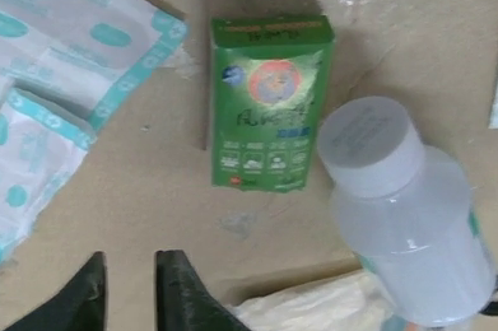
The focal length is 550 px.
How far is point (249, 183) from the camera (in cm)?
18.4
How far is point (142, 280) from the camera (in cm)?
25.7
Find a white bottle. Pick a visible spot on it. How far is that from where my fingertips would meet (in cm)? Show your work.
Where the fingertips would meet: pixel (141, 262), depth: about 14.8 cm
White bottle: pixel (403, 195), depth: about 16.9 cm
Ahead = object depth - fingertip depth = 16.9 - 14.8 = 2.1 cm
Right of the fingertips: about 8.0 cm
Down from the fingertips: about -1.7 cm
Straight-line distance = sqrt(ahead^2 + right^2 + down^2) = sqrt(2.1^2 + 8.0^2 + (-1.7)^2) = 8.4 cm
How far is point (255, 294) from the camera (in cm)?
27.0
